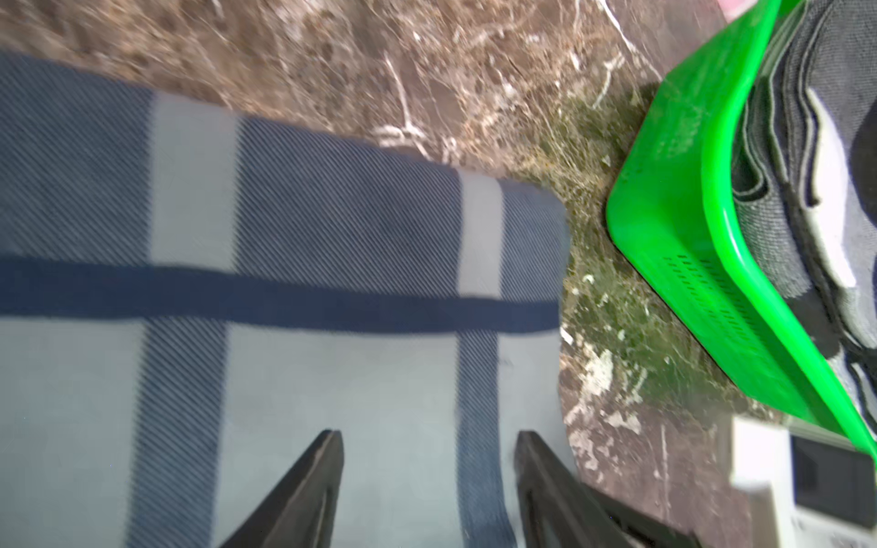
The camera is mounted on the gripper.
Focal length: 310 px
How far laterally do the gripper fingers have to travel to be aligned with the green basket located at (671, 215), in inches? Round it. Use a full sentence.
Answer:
The side offset from the fingertips to the green basket located at (671, 215) works out to 6 inches to the right.
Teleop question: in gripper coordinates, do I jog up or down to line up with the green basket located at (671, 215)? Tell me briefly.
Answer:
It's up.
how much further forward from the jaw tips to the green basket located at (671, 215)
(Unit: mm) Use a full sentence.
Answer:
Depth-wise, along the approach, the green basket located at (671, 215) lies in front of the fingers by 137 millimeters.
